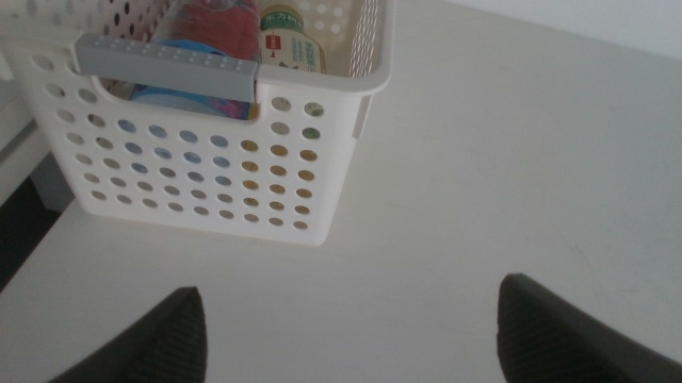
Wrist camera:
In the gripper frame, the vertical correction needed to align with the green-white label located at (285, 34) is 2 in up.
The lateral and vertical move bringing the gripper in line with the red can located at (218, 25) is 3 in left and 2 in up.
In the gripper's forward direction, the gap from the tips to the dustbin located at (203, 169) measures 6 in.
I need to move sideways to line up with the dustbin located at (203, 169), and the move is 3 in left.
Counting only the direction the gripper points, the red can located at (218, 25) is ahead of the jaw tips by 9 in.
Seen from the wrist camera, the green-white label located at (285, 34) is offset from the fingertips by 2 in left.
